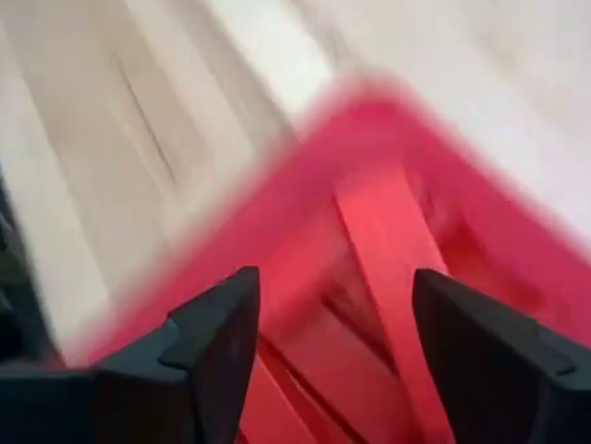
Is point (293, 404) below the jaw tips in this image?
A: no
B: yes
B: yes
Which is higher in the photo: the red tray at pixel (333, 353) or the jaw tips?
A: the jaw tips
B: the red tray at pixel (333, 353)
A: the jaw tips
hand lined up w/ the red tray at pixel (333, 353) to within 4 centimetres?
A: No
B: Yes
A: No
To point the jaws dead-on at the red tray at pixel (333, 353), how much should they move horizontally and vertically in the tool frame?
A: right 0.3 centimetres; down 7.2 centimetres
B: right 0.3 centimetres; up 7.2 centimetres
A: right 0.3 centimetres; down 7.2 centimetres
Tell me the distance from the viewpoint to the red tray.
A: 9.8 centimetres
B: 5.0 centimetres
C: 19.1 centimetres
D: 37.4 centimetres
C: 19.1 centimetres
